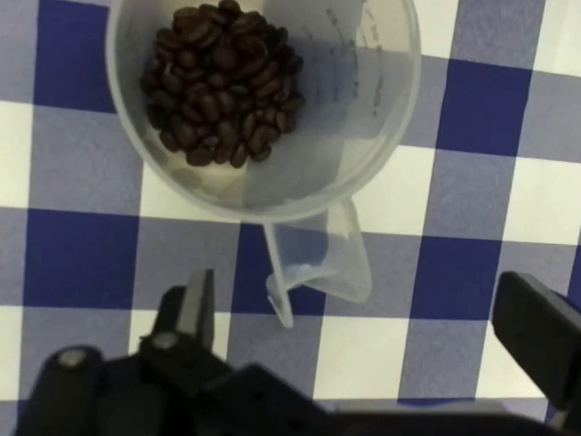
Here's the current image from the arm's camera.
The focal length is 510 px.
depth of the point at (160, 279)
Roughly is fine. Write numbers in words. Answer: Twenty-two centimetres.
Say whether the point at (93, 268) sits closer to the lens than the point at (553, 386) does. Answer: No.
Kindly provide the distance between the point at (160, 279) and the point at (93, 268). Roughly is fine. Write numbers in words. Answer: Three centimetres.
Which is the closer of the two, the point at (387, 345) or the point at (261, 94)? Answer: The point at (261, 94).
